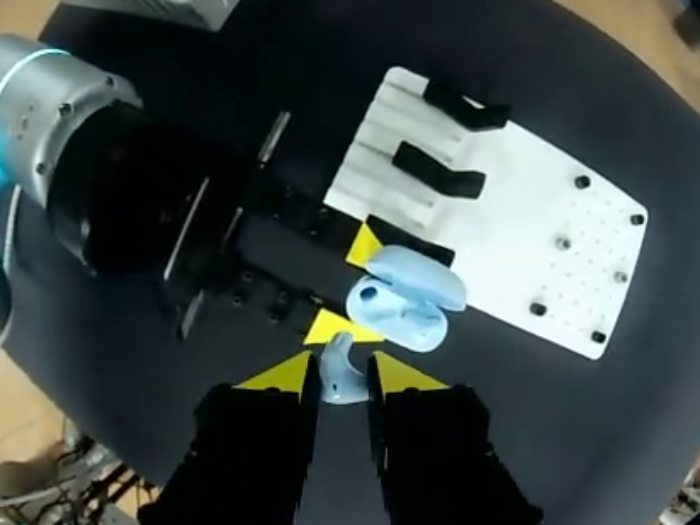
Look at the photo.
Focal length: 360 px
More than 0.3 m between the camera and the open case located at (x=408, y=298)?

No.

Which of the two, the spot at (x=255, y=338) or the pale blue earbud located at (x=340, y=371), is further from the camera?

Comparing how far the spot at (x=255, y=338) and the pale blue earbud located at (x=340, y=371) are from the camera, the farther is the spot at (x=255, y=338).

Measure the straight-line distance from the spot at (x=561, y=87) to the open case located at (x=408, y=298). Use m.

The spot at (x=561, y=87) and the open case located at (x=408, y=298) sit about 0.277 m from each other.

Compute the depth of the spot at (x=561, y=87) in camera coordinates. Use m.

Measured from the camera, the spot at (x=561, y=87) is 0.273 m away.

Next: the spot at (x=279, y=321) or the spot at (x=575, y=432), which is closer to the camera?

Between the spot at (x=575, y=432) and the spot at (x=279, y=321), the nearer to the camera turns out to be the spot at (x=279, y=321).

How much distance separates the camera from the spot at (x=233, y=19)? Use m.

Relative to the camera, the spot at (x=233, y=19) sits at a depth of 0.279 m.

